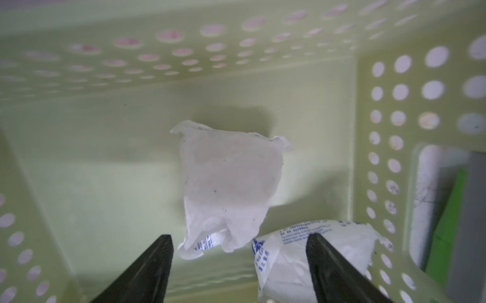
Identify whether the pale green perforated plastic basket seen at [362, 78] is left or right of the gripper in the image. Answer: right
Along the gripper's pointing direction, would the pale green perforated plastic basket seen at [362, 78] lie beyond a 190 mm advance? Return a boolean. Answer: false
